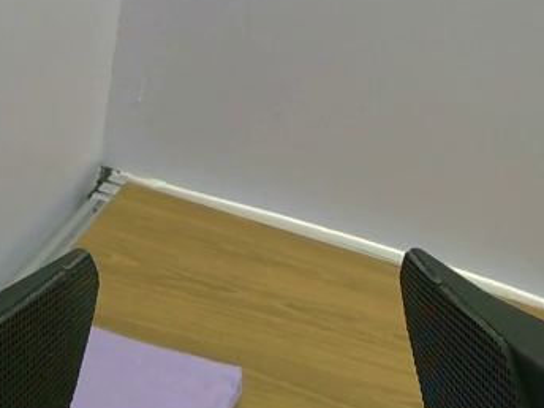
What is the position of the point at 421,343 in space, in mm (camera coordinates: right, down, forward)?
(33, 31, 136)

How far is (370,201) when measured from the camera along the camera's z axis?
31.18 inches

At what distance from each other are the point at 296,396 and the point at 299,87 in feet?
1.181

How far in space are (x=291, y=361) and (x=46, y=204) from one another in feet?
1.036

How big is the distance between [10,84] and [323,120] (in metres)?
0.367

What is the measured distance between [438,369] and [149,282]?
53.5 centimetres

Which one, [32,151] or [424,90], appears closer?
[32,151]

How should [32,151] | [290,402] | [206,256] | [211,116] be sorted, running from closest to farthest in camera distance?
[290,402]
[32,151]
[206,256]
[211,116]

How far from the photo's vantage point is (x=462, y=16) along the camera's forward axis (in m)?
0.669

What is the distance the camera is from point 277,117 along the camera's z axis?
0.759 m

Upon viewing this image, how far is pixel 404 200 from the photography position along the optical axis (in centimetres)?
78.3

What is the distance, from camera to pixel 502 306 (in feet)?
0.347

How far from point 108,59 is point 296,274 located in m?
0.340

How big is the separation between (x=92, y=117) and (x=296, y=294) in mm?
322

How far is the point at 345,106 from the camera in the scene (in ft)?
2.420

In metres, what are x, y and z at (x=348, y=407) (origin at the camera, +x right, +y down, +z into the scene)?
(0.068, 0.180, 0.555)

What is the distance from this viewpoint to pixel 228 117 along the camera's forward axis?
2.524 feet

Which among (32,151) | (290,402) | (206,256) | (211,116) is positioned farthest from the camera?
(211,116)

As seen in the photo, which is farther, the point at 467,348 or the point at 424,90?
the point at 424,90

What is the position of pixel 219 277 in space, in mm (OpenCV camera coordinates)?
(-57, 78, 667)

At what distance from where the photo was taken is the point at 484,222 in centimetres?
77.9

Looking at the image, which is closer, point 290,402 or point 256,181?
point 290,402

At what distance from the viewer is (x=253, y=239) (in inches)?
29.47
